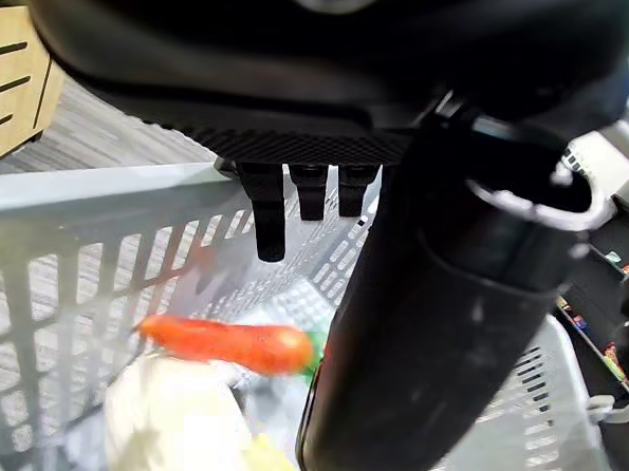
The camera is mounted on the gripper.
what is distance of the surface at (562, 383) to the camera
Approximately 26.7 centimeters.
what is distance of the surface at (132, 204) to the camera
Approximately 13.1 centimeters.
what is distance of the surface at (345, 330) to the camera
Approximately 7.7 centimeters.
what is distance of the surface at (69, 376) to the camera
Approximately 18.2 centimeters.
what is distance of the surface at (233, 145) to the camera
Approximately 7.5 centimeters.
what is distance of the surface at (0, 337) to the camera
Approximately 13.1 centimeters.
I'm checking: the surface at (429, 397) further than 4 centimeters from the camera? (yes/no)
Yes.
